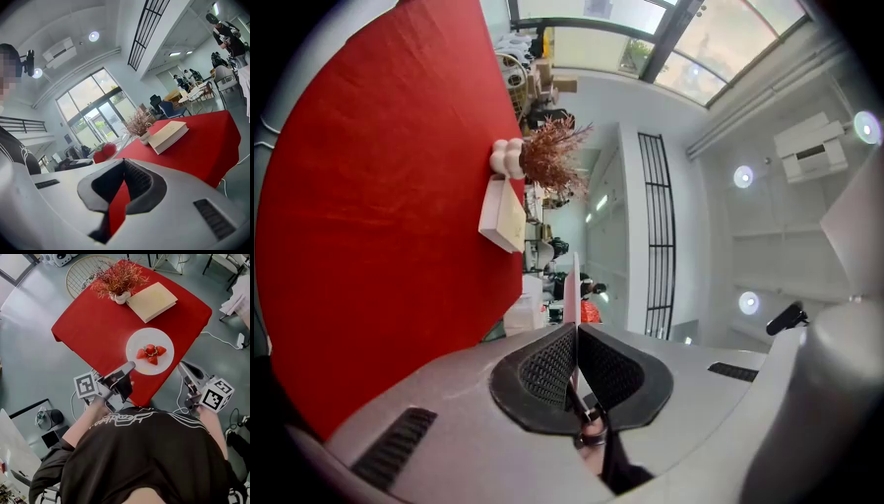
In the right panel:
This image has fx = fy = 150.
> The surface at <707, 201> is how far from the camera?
That's 3.294 metres.
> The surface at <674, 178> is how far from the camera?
That's 3.265 metres.
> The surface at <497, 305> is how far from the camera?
That's 0.391 metres.
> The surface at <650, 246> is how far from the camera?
That's 3.174 metres.
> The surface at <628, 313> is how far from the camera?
That's 2.998 metres.
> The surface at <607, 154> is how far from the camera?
That's 4.282 metres.
